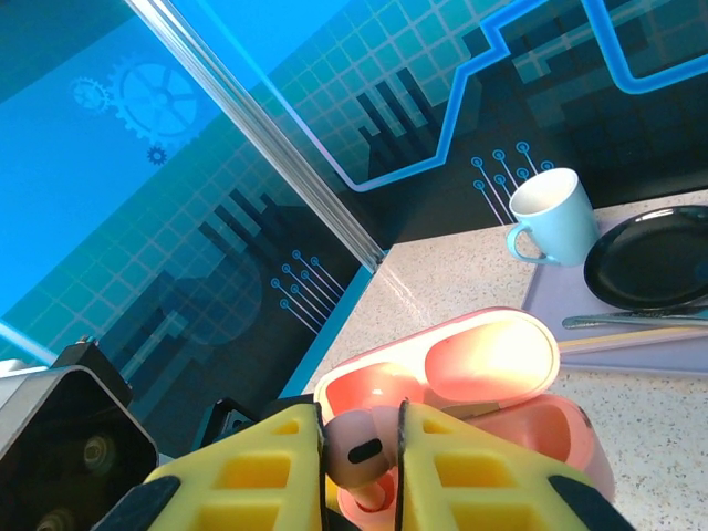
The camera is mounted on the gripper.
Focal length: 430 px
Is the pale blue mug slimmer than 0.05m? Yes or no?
No
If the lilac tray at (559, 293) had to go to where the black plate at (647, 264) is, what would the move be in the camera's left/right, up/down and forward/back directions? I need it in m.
right by 0.067 / up by 0.035 / back by 0.064
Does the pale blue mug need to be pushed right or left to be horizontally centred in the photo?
left
